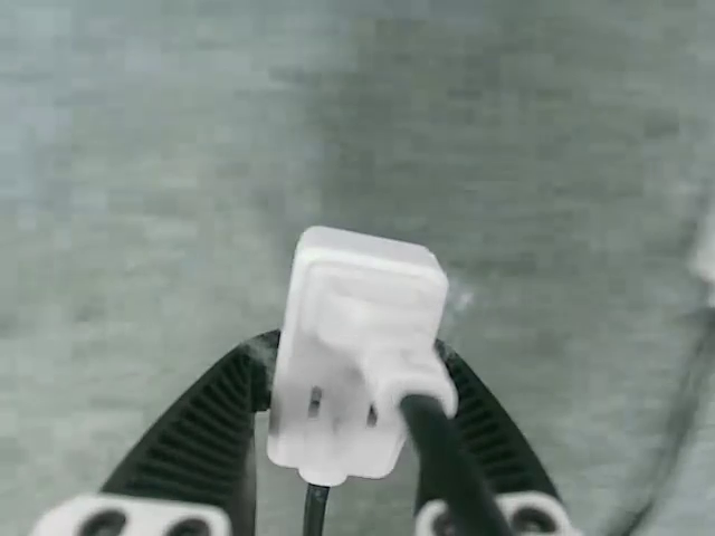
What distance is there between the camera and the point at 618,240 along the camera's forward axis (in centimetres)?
15.0

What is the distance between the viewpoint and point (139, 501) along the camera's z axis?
7.4cm

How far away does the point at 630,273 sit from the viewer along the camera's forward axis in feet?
0.502

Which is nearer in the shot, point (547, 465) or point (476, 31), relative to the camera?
point (476, 31)

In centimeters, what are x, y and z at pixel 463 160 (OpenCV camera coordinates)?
(2.7, -3.1, 14.3)

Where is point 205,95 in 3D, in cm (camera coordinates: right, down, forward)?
(-4.5, -4.7, 13.8)

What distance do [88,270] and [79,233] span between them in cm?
1.2

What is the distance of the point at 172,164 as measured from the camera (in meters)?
0.145

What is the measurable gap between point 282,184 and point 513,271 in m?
0.074

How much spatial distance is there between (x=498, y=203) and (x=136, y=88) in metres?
0.106

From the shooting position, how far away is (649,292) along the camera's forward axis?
0.508ft

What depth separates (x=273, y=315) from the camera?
160 millimetres

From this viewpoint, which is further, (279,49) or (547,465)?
(547,465)

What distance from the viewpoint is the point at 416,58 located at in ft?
0.440

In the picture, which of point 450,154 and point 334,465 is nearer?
point 334,465

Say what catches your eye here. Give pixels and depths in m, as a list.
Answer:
- held socket (359, 325): 0.101 m

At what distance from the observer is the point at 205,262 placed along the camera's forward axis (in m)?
0.155

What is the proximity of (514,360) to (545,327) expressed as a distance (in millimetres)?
15
